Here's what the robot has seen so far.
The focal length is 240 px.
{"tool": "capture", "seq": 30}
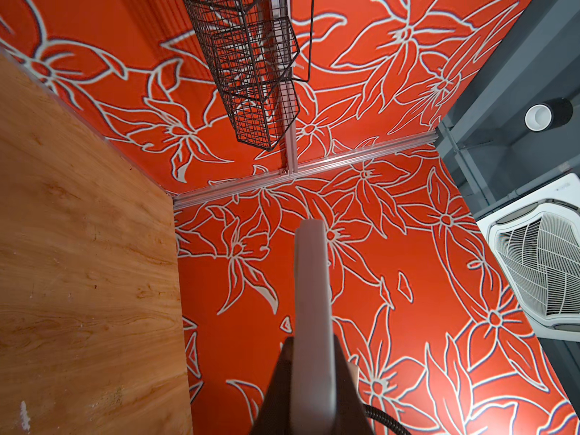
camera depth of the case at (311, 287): 8.0 cm
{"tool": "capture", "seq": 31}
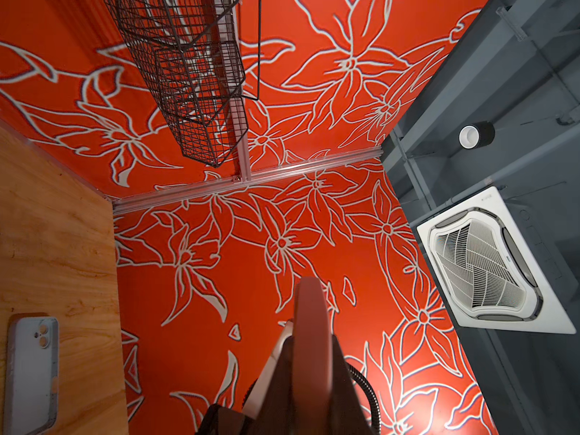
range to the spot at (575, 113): 165.7 cm
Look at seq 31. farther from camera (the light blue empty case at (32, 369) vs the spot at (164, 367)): the spot at (164, 367)
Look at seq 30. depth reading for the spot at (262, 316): 72.7 cm
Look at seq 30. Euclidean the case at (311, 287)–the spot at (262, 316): 69.9 cm
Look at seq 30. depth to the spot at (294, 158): 74.8 cm
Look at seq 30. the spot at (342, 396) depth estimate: 6.6 cm
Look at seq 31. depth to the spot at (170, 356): 70.4 cm
